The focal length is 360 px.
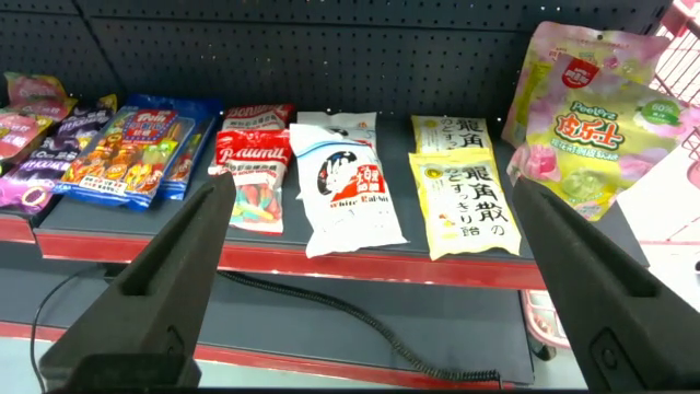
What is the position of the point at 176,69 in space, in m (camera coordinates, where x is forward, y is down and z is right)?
(0.634, -0.242, -0.307)

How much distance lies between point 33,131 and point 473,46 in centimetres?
75.1

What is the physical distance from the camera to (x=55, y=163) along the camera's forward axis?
0.58 metres

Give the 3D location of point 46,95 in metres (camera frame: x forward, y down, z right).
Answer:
(0.705, -0.218, -0.596)

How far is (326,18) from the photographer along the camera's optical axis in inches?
21.27

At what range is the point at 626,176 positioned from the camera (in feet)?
1.51

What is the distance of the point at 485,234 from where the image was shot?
1.579ft

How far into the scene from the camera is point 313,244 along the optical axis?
1.546ft

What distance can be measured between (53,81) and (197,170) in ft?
1.27

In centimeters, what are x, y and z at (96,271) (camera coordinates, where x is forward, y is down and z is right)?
(91.7, 16.5, -64.6)

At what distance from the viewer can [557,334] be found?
791mm

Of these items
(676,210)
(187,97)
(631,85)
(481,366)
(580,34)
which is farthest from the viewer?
(676,210)

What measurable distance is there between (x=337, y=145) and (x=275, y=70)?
0.675 ft

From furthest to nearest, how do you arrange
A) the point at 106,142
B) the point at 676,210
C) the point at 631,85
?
1. the point at 676,210
2. the point at 106,142
3. the point at 631,85

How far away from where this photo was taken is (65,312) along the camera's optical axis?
2.811 ft

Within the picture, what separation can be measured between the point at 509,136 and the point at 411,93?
0.18 m

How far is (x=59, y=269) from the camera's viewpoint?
36.35 inches

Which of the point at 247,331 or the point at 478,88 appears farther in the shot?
the point at 247,331

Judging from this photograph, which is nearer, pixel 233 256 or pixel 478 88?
pixel 233 256

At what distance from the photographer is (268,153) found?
0.56 meters

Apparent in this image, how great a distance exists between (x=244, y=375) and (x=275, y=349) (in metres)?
0.12

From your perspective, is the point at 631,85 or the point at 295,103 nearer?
the point at 631,85

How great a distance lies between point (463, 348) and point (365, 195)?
1.637ft
